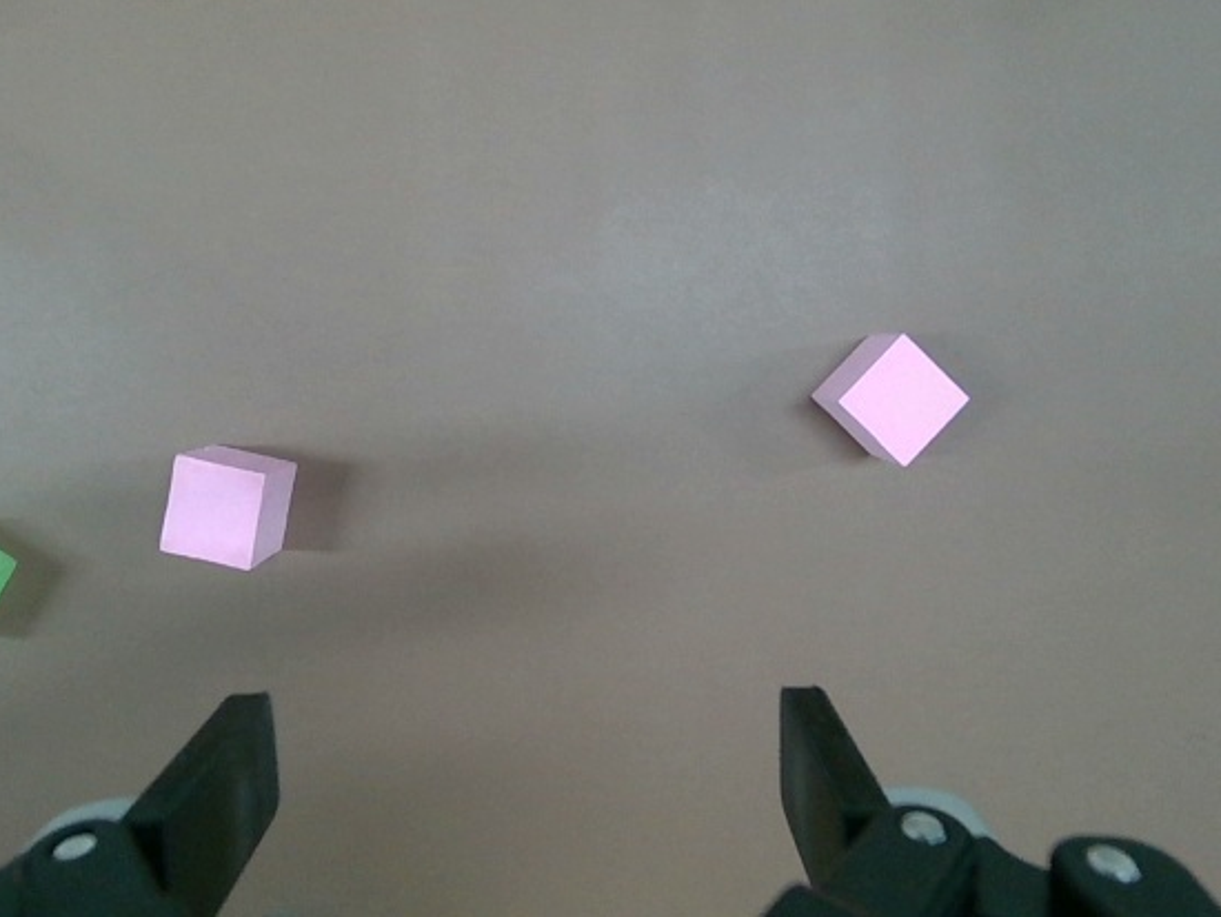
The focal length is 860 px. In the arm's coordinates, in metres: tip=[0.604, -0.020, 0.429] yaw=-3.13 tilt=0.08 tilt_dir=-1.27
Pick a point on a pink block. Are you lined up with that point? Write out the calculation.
Pink block: pixel (889, 394)
Spot straight below the gripper: (581, 451)
Error right in the image ≈ 0.192 m
Error up in the image ≈ 0.040 m
Image right, in the arm's axes = (cos(yaw), sin(yaw)) = (cos(-3.13), sin(-3.13)) = (-1.000, -0.012)
Image up, in the arm's axes = (-sin(yaw), cos(yaw)) = (0.012, -1.000)
Move = error right · image right + error up · image up = 0.192 · (-1.000, -0.012) + 0.040 · (0.012, -1.000) = (-0.192, -0.042) m
Target = tip + move = (0.604, -0.020) + (-0.192, -0.042) = (0.412, -0.062) m
Distance to move = √((-0.192)² + (-0.042)²) = 0.197 m
Lined up (within 0.02 m)? 0.197 ≥ 0.02, so no
